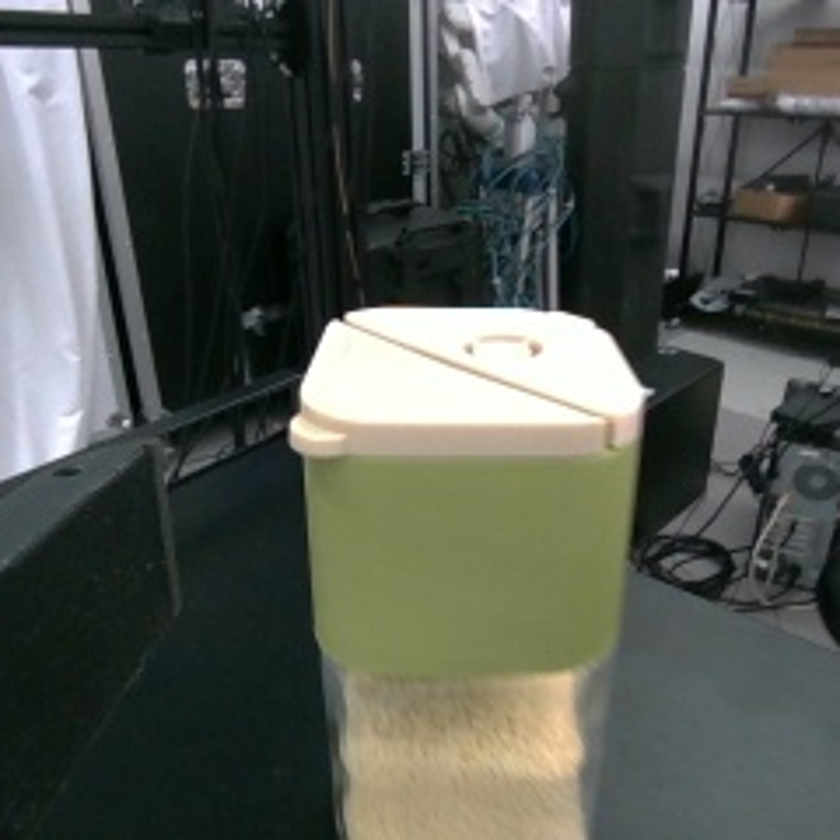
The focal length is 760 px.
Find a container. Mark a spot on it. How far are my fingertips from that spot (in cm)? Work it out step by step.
Where the fingertips would meet: pixel (531, 462), depth ≈ 11.2 cm
Container: pixel (470, 418), depth ≈ 12.0 cm
Ahead = object depth − fingertip depth = 12.0 − 11.2 = 0.8 cm
Right of the fingertips ≈ -0.9 cm
Down from the fingertips ≈ -0.7 cm
Total distance = √(ahead² + right² + down²) = √(0.8² + (-0.9)² + (-0.7)²) = 1.4 cm
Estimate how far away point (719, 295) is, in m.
2.945
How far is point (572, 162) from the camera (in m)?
2.297
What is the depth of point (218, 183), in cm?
186.1
